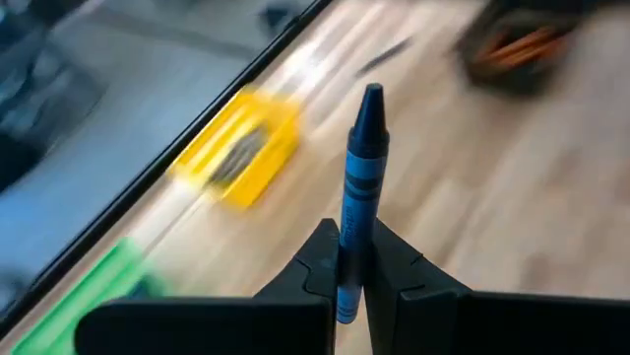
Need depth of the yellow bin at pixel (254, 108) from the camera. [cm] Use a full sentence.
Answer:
Looking through the camera, the yellow bin at pixel (254, 108) is about 45.8 centimetres away.
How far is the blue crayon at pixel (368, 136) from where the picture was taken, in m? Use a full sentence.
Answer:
The distance between the lens and the blue crayon at pixel (368, 136) is 0.065 metres.
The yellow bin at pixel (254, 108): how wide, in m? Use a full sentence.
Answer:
For the yellow bin at pixel (254, 108), the width is 0.161 metres.
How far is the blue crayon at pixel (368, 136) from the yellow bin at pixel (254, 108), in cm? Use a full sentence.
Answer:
In the real scene, the blue crayon at pixel (368, 136) and the yellow bin at pixel (254, 108) are separated by 41.7 centimetres, point to point.
